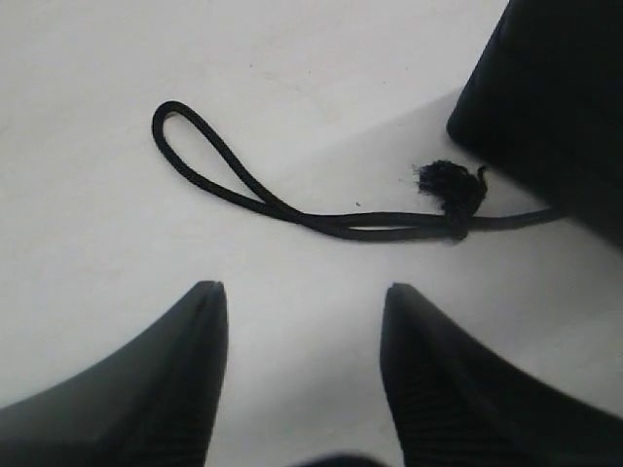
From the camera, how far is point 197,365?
0.092m

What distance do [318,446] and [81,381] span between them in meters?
0.215

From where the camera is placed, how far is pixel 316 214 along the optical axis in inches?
11.49

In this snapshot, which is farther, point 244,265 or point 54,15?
point 54,15

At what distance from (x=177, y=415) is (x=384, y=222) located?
0.710 ft

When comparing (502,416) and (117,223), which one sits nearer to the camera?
(502,416)

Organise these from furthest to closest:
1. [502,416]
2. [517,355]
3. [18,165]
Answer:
[18,165] → [517,355] → [502,416]

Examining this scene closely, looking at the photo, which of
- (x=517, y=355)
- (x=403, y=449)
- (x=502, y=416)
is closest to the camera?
(x=502, y=416)

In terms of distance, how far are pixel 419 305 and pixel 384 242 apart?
7.26 inches

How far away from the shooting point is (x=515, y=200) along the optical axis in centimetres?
28.4

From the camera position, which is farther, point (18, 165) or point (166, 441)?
point (18, 165)

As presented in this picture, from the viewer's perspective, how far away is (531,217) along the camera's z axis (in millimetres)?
280

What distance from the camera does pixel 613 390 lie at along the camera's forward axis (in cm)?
25.4

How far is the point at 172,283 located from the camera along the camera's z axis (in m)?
0.290

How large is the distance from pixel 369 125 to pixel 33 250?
8.87 inches

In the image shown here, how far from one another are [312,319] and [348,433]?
6.2cm

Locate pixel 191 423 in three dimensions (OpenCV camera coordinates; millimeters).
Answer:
(-22, 39, 90)

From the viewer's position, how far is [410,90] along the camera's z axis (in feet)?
1.016

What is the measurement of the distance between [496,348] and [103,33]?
330 millimetres

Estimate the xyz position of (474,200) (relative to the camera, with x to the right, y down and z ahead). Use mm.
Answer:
(97, -6, 282)

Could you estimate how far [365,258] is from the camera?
0.929ft

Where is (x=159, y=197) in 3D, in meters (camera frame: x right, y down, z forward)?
(-0.096, -0.009, 0.306)

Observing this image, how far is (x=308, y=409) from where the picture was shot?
0.864 feet
